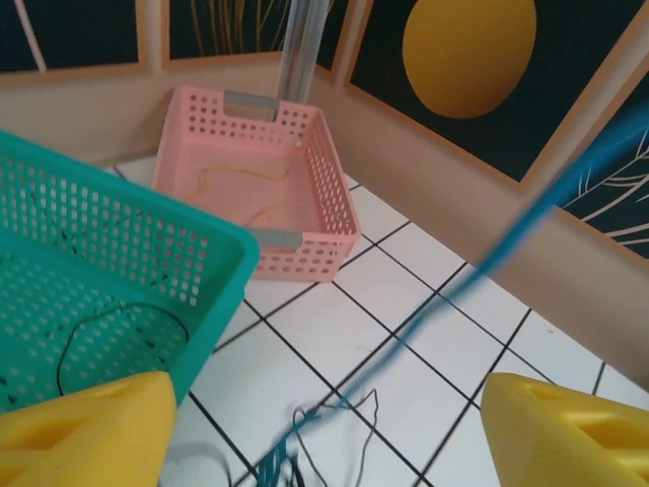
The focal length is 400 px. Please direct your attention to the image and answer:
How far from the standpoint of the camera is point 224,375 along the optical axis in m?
0.354

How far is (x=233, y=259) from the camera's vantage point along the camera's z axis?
334 millimetres

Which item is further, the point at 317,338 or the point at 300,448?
the point at 317,338

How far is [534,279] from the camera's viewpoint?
1.847ft

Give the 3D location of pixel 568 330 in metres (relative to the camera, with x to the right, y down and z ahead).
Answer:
(0.343, 0.118, 0.554)

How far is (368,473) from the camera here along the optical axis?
1.065 ft

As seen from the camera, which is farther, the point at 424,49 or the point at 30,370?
the point at 424,49

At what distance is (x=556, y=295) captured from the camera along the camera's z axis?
551 mm

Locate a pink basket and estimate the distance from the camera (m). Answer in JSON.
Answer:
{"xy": [264, 193], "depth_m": 0.551}

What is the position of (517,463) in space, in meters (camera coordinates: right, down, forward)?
(0.038, 0.043, 0.078)

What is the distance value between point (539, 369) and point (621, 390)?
103 millimetres

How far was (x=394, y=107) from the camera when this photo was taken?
0.615 meters

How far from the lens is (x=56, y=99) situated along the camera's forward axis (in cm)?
45.8

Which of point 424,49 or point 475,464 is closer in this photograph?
point 475,464

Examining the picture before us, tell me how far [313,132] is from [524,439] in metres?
0.570

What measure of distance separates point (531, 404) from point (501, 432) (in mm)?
15

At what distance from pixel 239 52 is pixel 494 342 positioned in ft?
1.771

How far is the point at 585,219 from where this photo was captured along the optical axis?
49.8cm
